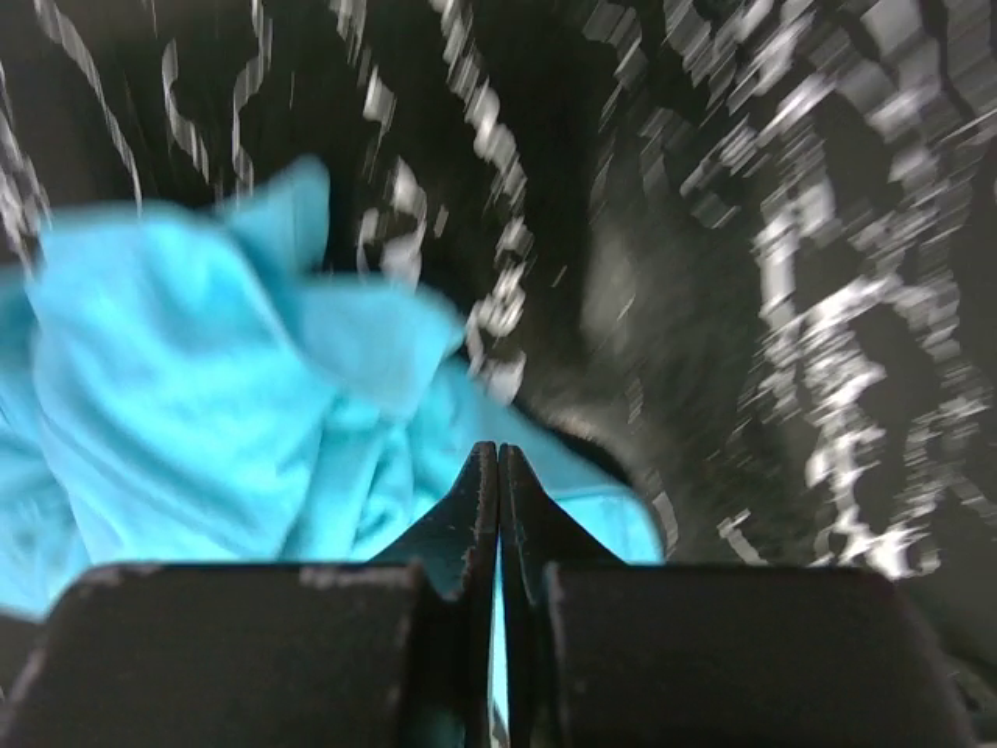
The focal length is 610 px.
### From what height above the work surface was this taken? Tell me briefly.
It's 0.244 m up.

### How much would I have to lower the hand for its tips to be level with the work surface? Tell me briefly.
The tips are 0.105 m up.

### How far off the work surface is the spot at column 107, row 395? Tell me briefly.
Its height is 0.056 m.

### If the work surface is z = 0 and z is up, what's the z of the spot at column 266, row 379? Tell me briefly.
Its height is 0.047 m.

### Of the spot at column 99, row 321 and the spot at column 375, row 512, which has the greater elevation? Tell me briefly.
It's the spot at column 99, row 321.

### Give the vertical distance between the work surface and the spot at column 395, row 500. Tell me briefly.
Its height is 0.024 m.

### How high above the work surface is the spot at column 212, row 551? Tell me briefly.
It's 0.060 m up.

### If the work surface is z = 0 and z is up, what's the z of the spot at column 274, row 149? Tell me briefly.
It's 0.000 m up.

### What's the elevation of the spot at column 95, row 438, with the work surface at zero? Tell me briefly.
It's 0.061 m up.

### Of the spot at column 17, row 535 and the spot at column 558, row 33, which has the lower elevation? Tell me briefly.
The spot at column 558, row 33 is lower.

